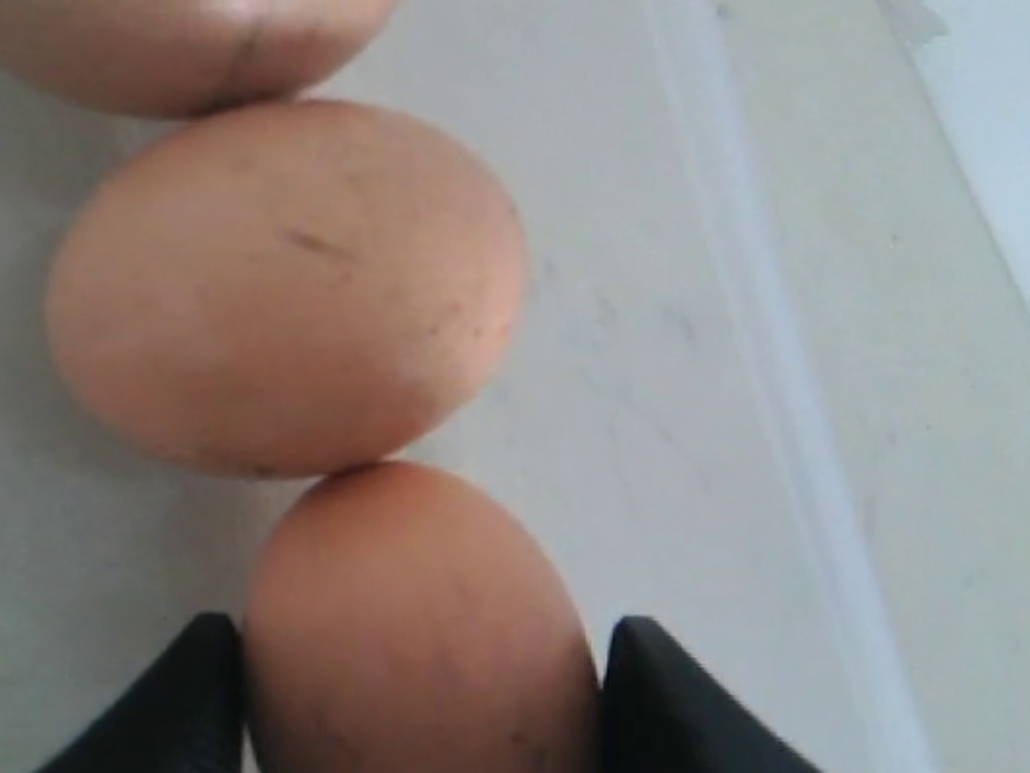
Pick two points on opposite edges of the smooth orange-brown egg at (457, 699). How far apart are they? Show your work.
True size ≈ 3.7 cm
Endpoints: (249, 699), (598, 699)
Size in pixels = 598 - 249 = 349 px
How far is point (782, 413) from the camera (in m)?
0.205
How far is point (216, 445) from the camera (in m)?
0.097
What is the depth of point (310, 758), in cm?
9.6
